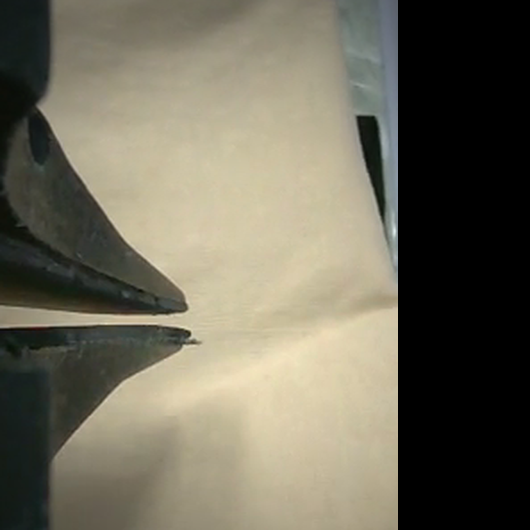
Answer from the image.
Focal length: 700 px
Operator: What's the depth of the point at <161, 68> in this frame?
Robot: 23 cm
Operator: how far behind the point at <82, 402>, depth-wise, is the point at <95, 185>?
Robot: 12 cm
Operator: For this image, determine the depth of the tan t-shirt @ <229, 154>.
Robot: 23 cm
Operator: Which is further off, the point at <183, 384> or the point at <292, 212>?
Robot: the point at <292, 212>
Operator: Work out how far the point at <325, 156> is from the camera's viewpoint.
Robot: 24 cm
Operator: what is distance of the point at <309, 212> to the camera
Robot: 23 cm
